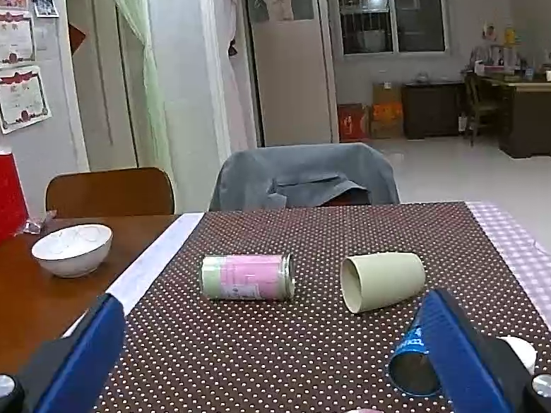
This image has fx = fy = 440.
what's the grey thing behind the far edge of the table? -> cloth draped over a chair
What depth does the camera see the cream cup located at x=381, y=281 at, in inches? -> 21.6
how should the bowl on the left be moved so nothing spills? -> keep it level, move slowly
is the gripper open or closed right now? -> It's open, with the two blue fingers spread wide apart.
